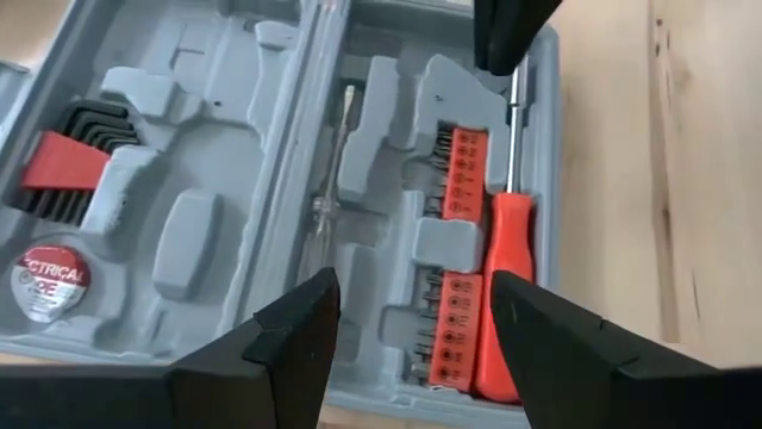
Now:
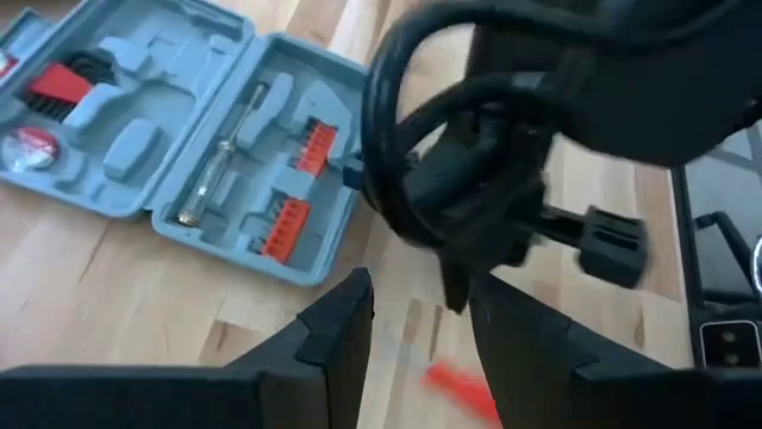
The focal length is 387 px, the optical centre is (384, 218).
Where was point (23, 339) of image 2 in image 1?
out of view
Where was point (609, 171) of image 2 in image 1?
out of view
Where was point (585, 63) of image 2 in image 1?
moved
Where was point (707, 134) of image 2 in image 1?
moved
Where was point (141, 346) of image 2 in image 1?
out of view
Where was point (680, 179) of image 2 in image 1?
out of view
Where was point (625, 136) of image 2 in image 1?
moved
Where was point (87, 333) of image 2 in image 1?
out of view
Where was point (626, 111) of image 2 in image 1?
moved
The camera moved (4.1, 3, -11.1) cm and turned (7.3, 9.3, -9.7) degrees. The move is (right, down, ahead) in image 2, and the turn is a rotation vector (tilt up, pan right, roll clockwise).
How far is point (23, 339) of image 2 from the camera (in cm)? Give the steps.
Same point in image 1: out of view, so can't triangulate
Depth by eye: about 22.6 cm
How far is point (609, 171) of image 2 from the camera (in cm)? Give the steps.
Same point in image 1: out of view, so can't triangulate
Depth by eye: about 41.1 cm
